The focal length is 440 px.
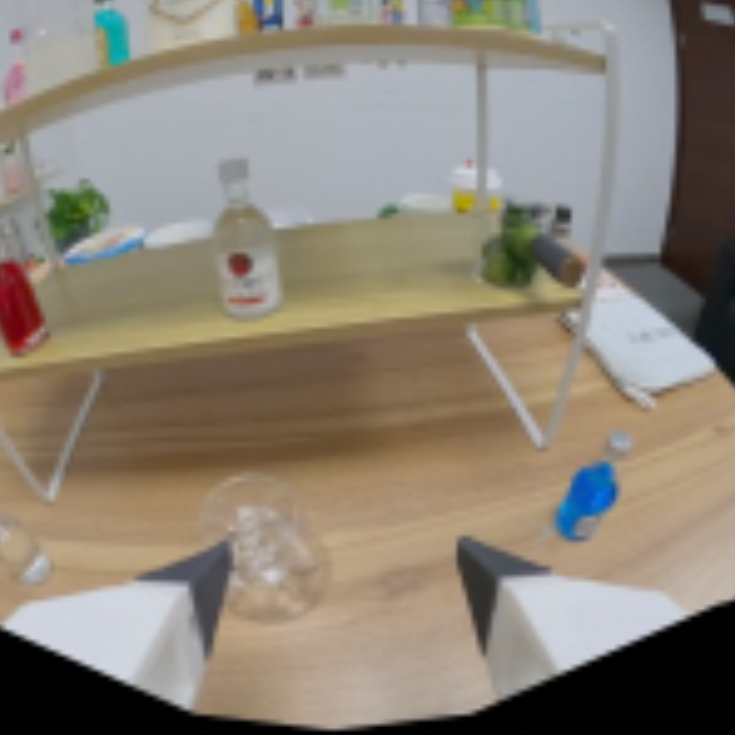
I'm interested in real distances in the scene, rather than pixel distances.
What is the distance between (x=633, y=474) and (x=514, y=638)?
0.344 metres

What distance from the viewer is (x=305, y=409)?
0.437 meters

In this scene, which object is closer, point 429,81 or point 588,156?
point 429,81

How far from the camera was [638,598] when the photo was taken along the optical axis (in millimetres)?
71

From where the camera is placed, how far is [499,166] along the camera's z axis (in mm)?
2011

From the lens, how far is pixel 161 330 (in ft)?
0.867

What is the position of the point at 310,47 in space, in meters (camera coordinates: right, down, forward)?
(-0.024, -0.152, 0.164)

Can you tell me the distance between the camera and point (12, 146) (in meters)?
0.913

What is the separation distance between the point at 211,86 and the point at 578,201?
81.26 inches

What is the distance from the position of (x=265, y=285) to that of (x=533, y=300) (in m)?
0.178

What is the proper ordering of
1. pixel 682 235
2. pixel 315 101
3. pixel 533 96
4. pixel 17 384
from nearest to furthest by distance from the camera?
pixel 17 384
pixel 315 101
pixel 533 96
pixel 682 235

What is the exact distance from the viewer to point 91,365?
0.244m

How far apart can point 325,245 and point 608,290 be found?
50.4 centimetres

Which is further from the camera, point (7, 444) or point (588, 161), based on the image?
point (588, 161)

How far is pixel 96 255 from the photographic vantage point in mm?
556

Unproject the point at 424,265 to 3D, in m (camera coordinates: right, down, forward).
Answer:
(0.045, -0.078, 0.326)

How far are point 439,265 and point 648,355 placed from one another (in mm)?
328

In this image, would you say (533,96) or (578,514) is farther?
(533,96)

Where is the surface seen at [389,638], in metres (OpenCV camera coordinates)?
(0.018, 0.182, 0.250)

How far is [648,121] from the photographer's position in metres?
1.934

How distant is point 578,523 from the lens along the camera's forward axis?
0.284m

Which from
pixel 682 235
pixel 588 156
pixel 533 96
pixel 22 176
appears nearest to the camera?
pixel 22 176

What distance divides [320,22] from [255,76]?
1.831 m
